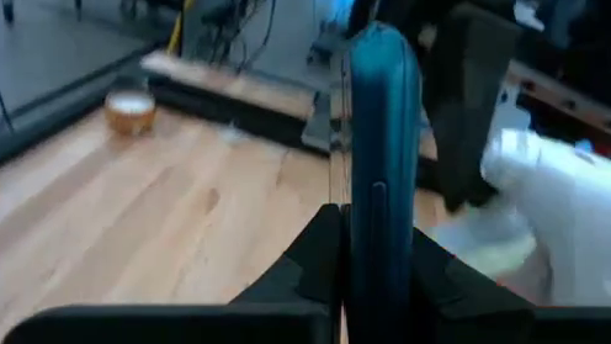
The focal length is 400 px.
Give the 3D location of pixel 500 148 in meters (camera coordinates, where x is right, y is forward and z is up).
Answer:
(0.069, 0.138, 0.008)

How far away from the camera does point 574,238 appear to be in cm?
13.4

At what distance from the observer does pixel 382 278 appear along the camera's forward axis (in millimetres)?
67

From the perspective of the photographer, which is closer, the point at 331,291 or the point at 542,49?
the point at 331,291

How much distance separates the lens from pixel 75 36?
8.327 feet

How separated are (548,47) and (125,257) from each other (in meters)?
0.366

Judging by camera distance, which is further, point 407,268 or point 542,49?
point 542,49

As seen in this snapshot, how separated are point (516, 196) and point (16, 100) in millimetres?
2230

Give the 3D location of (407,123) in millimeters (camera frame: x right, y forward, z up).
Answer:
(16, 61, 7)

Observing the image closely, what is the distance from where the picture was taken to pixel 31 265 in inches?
13.61

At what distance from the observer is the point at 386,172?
0.204ft

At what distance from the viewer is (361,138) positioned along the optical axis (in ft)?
0.206

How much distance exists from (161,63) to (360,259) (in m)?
0.725

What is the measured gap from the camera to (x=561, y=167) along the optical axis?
131 millimetres

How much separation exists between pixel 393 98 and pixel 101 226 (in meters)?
0.403

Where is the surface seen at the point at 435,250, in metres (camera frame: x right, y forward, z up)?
(0.025, 0.076, -0.015)

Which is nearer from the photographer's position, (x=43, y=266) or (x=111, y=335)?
(x=111, y=335)

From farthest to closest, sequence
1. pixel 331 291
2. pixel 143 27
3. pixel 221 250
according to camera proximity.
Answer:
pixel 143 27
pixel 221 250
pixel 331 291

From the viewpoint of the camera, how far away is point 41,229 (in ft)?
1.236

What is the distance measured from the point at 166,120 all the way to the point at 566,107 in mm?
513

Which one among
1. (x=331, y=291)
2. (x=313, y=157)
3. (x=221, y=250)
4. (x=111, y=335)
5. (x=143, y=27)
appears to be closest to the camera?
(x=111, y=335)

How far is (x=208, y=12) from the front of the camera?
96.33 inches

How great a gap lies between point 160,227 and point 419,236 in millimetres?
373
